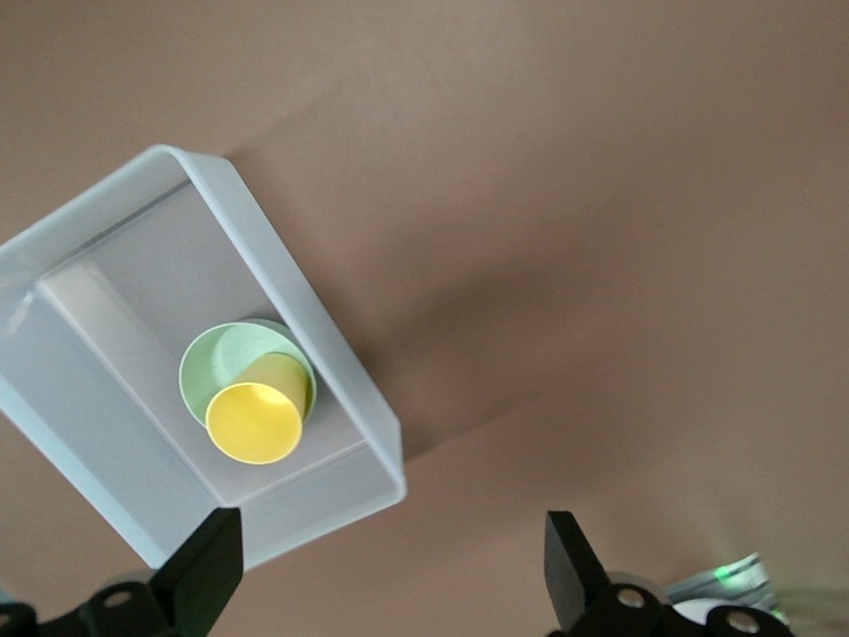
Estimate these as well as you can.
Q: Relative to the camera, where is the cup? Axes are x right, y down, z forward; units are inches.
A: (-5.9, 3.2, 17.5)
